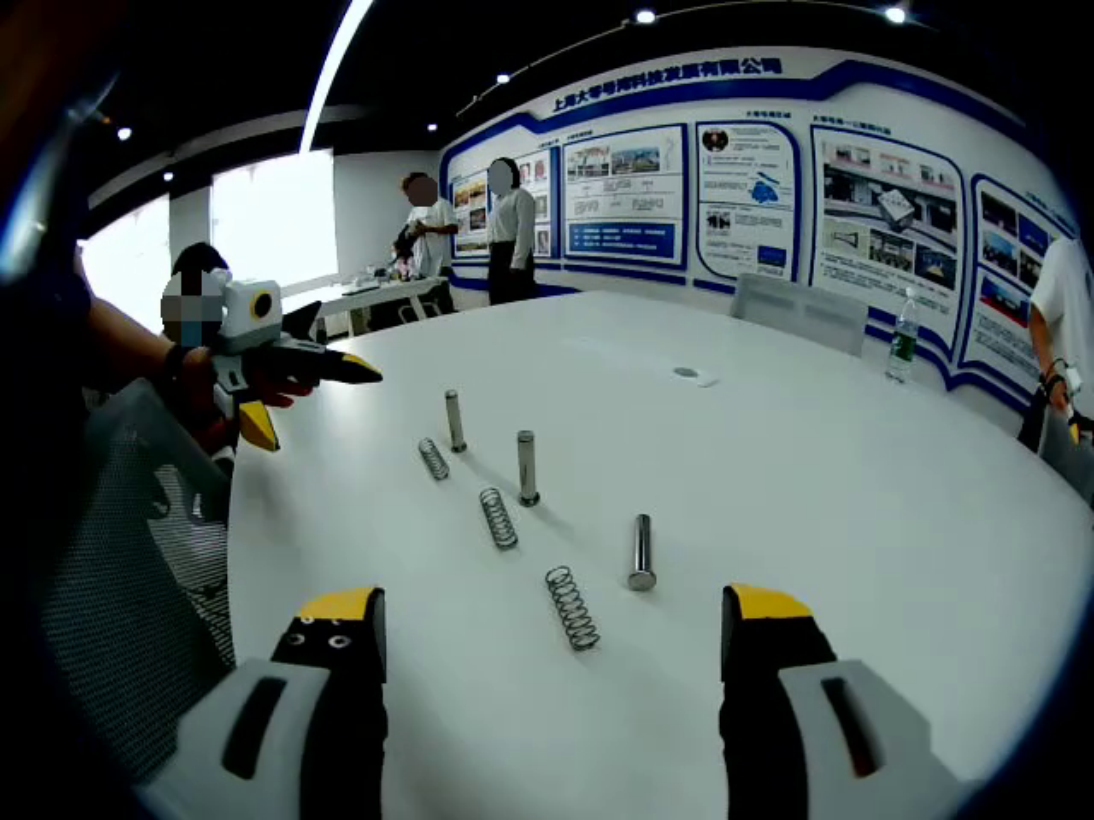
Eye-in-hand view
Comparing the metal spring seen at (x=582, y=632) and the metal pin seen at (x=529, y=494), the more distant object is the metal pin.
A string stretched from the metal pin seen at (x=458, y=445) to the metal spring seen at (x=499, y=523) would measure 11cm.
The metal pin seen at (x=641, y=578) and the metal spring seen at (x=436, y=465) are 19cm apart.
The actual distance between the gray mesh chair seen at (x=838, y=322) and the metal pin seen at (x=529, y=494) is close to 96cm.
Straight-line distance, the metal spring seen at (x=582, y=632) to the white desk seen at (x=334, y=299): 220cm.
